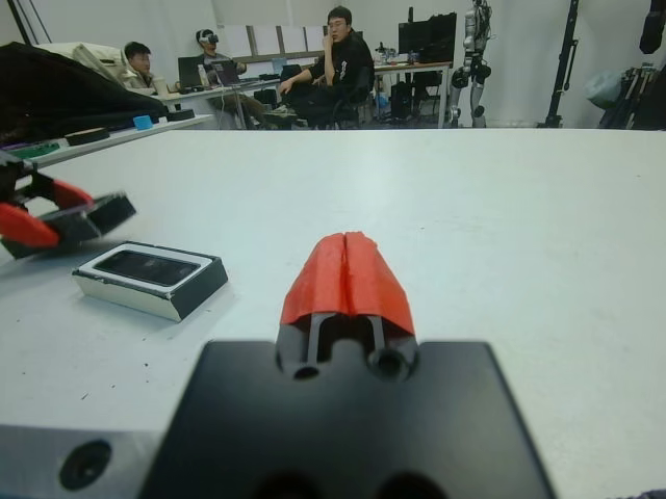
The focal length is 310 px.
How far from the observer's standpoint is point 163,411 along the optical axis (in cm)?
14.8

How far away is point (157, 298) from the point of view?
19.6cm

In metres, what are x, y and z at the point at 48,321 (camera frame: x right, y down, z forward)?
(-0.207, 0.037, 0.215)

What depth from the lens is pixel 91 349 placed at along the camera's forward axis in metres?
0.187

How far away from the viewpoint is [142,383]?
163mm

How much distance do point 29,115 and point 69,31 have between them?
1.795m

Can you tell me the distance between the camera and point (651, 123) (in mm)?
1299

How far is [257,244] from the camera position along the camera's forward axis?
284mm

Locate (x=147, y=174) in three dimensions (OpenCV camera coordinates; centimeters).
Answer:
(-34.3, -16.7, 54.4)

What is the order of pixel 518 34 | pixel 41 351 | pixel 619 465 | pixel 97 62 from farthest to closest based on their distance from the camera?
pixel 518 34, pixel 97 62, pixel 41 351, pixel 619 465

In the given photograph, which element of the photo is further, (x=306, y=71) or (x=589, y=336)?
(x=306, y=71)

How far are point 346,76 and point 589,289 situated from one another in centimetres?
250.1

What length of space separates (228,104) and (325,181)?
2687 mm

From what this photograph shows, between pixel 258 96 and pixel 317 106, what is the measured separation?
0.745 meters

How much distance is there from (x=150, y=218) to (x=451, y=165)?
38.9cm

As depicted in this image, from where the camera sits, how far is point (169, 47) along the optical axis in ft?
8.485

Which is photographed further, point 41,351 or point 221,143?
point 221,143

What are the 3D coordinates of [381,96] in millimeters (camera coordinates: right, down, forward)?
(383, -1726, 3090)

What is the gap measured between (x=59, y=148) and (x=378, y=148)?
0.871 m

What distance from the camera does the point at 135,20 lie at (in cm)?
233.0

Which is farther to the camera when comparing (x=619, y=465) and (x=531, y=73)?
(x=531, y=73)

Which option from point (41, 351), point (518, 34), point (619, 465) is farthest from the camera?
point (518, 34)

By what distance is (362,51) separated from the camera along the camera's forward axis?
2194mm
